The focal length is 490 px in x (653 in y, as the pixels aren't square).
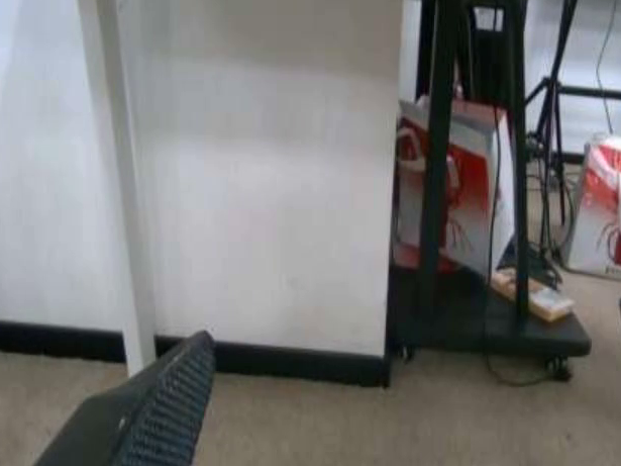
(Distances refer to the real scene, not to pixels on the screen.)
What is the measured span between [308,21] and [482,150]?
15.22 inches

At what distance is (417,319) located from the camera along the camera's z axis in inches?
38.29

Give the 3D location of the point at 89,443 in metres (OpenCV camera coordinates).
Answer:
(-0.035, 0.026, 0.083)

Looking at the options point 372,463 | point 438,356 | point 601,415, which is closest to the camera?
point 372,463

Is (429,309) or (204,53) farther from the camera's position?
(429,309)

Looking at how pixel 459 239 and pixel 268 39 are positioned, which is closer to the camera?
pixel 268 39

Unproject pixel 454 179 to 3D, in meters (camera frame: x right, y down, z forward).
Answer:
(0.303, -0.083, 1.009)

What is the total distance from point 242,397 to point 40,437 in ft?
1.036

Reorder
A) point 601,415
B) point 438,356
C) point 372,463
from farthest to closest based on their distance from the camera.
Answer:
point 438,356 > point 601,415 > point 372,463

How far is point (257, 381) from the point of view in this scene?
36.66 inches

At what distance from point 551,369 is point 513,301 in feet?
0.446

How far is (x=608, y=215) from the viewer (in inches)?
52.09

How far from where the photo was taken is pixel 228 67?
82.8 cm

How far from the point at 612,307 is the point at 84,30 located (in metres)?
1.254

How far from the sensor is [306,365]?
3.037ft

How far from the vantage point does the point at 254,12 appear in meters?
0.801

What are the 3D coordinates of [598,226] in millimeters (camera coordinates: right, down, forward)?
(837, -16, 1343)

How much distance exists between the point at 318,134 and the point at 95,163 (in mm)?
387

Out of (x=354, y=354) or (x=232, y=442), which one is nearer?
(x=232, y=442)

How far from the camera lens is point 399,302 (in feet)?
3.350

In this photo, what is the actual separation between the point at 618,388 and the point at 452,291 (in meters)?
0.370

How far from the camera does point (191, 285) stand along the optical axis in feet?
3.045

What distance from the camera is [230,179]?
2.856ft
